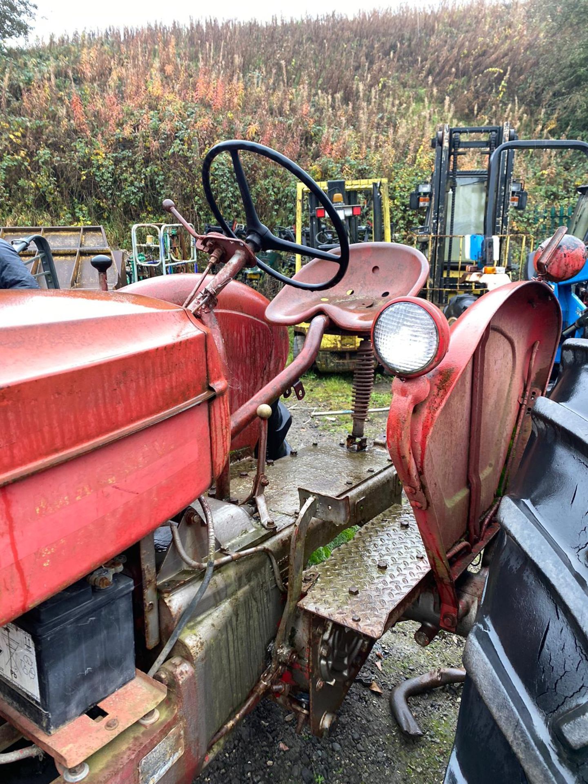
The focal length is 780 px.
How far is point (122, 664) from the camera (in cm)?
153.4
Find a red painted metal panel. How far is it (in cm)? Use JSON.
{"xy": [472, 418], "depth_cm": 191.8}
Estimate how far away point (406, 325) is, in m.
1.65
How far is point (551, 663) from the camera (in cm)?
126.5
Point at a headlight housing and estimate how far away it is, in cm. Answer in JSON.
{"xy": [410, 336], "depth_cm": 164.7}
